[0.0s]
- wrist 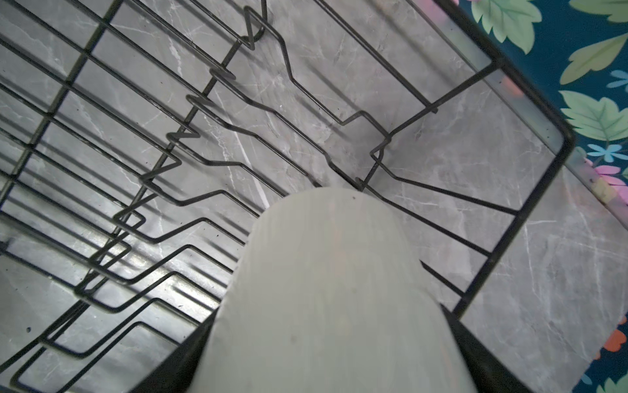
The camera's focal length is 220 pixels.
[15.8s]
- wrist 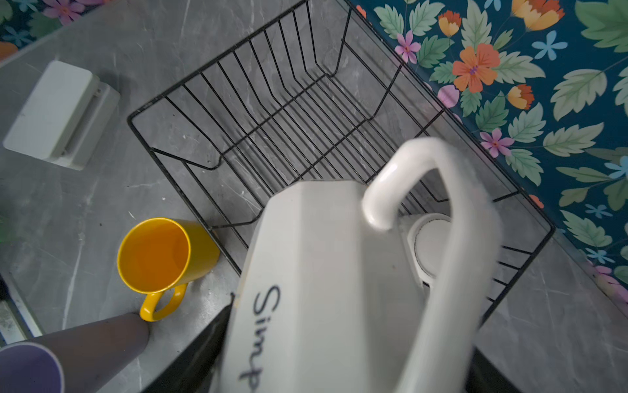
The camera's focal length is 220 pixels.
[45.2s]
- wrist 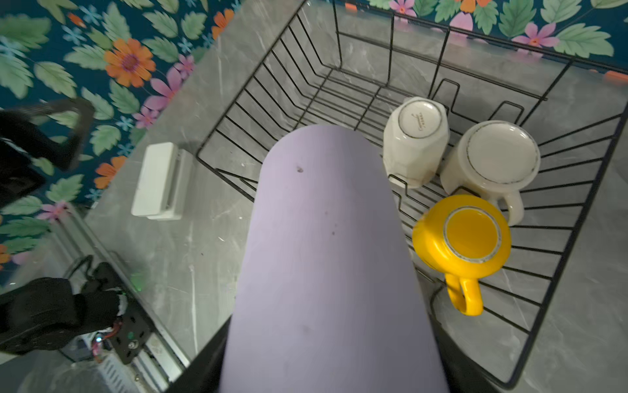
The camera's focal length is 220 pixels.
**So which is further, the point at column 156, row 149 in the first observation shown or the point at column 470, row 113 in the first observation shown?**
The point at column 470, row 113 in the first observation shown

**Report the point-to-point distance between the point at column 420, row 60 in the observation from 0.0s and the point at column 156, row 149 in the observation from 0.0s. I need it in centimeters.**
26 centimetres

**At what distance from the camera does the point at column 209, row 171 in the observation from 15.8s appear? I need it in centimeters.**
38 centimetres

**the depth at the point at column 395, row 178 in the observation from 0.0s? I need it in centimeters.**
23 centimetres

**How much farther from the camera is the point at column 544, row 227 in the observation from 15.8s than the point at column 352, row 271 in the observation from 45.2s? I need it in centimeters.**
35 centimetres

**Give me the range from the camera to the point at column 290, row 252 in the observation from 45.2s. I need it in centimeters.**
7 centimetres

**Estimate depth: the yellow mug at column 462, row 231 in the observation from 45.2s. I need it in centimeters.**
22 centimetres

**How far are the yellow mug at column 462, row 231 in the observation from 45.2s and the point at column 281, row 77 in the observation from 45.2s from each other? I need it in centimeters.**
46 centimetres

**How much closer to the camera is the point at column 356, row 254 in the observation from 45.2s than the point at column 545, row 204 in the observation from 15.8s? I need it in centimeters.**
35 centimetres

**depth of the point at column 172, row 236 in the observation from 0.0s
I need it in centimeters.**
20 centimetres

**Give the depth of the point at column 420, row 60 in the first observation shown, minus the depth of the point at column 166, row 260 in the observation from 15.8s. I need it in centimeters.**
-10 centimetres

